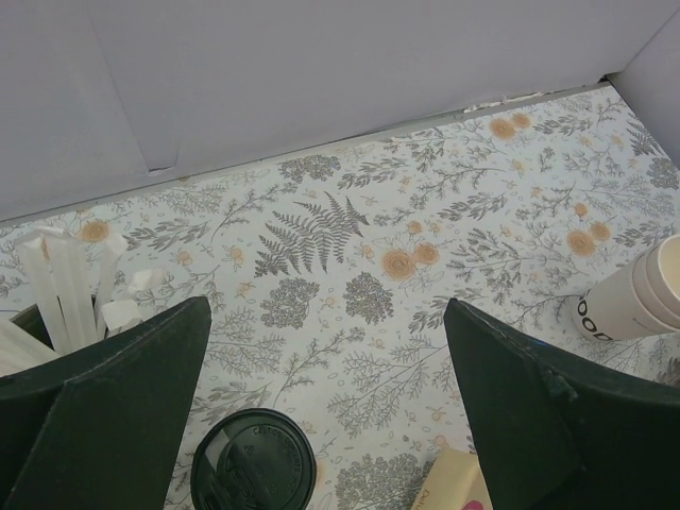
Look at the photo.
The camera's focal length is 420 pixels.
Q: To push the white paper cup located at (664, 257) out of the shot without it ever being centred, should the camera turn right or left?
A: left
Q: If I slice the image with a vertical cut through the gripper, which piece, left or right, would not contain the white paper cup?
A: left
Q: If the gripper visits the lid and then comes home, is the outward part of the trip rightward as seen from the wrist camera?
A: no
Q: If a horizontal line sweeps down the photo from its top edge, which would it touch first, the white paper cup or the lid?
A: the white paper cup
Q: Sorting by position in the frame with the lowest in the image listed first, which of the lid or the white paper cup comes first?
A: the lid
